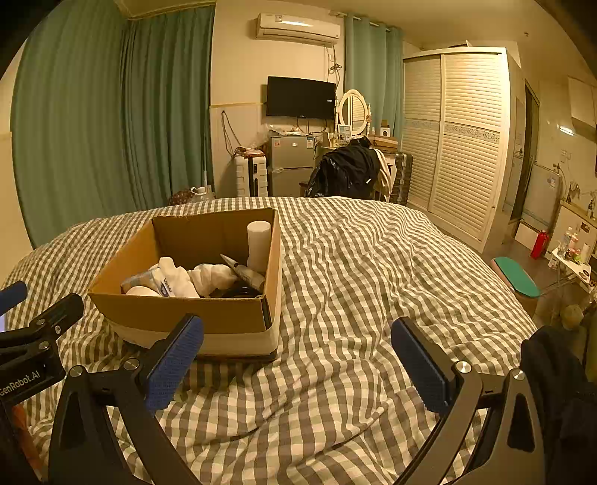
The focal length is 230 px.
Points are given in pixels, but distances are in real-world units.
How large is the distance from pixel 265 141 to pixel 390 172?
1.272m

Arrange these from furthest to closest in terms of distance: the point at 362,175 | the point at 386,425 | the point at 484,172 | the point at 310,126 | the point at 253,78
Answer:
the point at 310,126 → the point at 253,78 → the point at 484,172 → the point at 362,175 → the point at 386,425

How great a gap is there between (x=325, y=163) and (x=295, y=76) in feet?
4.181

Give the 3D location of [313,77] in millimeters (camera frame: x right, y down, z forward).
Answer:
(155, -1723, 1818)

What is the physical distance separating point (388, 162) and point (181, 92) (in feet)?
6.932

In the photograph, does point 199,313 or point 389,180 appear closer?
point 199,313

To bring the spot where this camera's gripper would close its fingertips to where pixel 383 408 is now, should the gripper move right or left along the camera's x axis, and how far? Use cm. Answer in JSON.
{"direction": "right", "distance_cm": 7.9}

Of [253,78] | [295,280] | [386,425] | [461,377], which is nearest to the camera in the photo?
[461,377]

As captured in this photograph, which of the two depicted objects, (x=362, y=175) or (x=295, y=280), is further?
(x=362, y=175)

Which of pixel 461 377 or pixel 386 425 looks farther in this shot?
pixel 386 425

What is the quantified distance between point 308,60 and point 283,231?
2232 millimetres

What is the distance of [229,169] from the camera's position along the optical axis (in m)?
2.041

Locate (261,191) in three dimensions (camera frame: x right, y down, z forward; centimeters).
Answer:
(-30.2, -48.0, 183.9)

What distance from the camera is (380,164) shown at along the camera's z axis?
4.493ft

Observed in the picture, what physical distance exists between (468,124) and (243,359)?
2.377 m

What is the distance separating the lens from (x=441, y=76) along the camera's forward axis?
1.488 meters

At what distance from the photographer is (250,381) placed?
205 millimetres

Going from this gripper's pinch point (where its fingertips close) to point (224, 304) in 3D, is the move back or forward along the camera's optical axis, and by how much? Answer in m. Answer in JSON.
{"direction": "forward", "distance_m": 0.041}

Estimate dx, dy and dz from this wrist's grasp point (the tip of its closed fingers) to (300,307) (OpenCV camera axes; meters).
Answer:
(0.002, 0.038, 0.165)

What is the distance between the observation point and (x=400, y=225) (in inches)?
19.68

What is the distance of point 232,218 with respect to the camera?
1.040 feet

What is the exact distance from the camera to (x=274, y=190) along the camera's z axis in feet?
6.207

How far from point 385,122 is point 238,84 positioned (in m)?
1.621

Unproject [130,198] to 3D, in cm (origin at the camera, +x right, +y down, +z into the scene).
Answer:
(-163.0, -50.0, 175.1)

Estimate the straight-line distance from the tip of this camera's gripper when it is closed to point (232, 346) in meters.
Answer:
0.114

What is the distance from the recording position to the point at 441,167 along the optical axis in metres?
1.875

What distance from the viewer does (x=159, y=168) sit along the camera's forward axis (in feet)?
5.978
